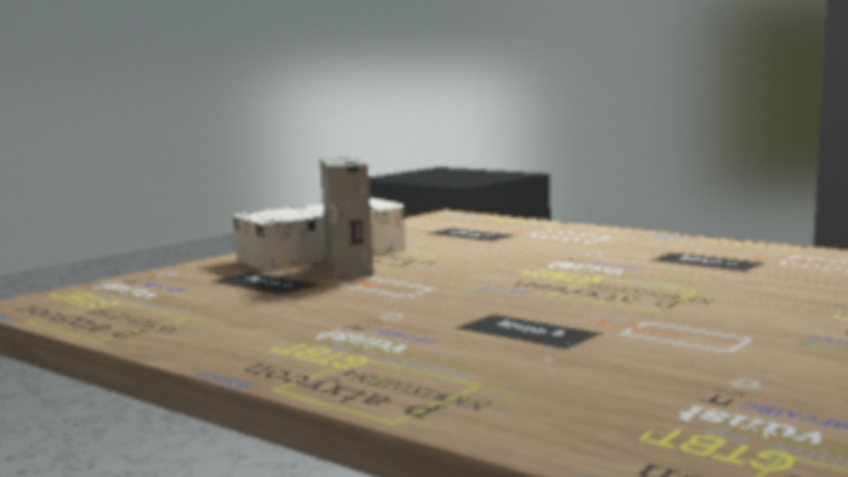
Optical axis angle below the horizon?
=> 10 deg.
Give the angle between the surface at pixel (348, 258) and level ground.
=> 90 deg.
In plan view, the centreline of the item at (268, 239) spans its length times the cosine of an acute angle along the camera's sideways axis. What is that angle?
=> 32 deg.
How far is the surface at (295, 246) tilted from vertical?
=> 0 deg.
